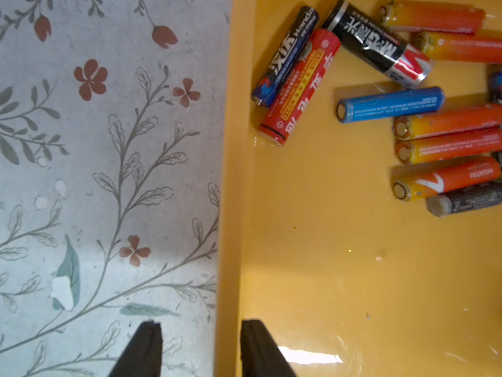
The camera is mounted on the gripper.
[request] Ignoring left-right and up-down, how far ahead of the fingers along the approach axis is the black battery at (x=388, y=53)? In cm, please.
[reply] 7.0 cm in the pointing direction.
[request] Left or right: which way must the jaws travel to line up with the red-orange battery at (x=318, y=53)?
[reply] Easy: right.
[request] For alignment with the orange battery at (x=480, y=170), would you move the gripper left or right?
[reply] Hmm, right.
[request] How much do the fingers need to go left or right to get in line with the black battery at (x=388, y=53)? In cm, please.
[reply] 7.9 cm to the right, roughly.
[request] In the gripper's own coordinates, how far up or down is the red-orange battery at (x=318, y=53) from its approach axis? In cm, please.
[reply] It's 7.7 cm up in the gripper's frame.
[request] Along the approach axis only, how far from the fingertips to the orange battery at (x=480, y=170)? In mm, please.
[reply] The orange battery at (x=480, y=170) is 53 mm ahead.
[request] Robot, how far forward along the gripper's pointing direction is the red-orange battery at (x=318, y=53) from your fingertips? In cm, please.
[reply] About 7.0 cm along the axis.
